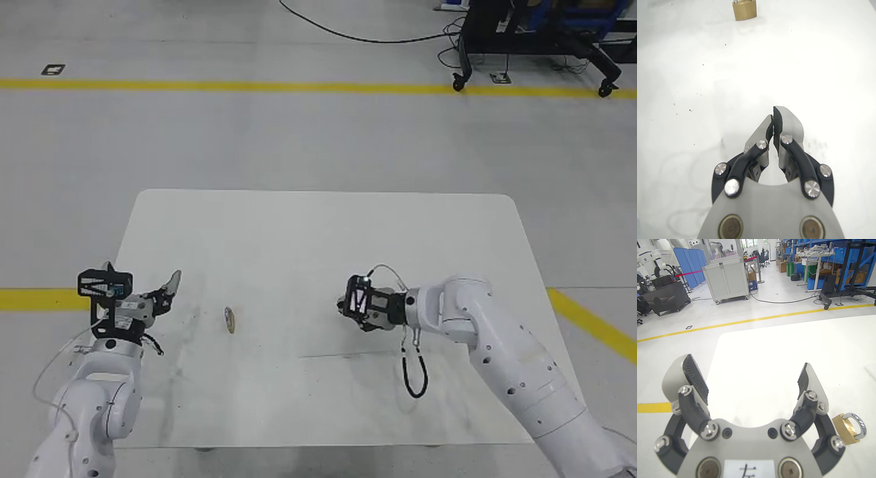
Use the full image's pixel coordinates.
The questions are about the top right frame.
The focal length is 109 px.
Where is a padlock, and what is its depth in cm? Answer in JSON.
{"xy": [744, 9], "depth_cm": 19.5}
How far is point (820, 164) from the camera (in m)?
0.072
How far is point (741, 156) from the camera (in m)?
0.078
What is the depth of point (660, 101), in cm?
17.0
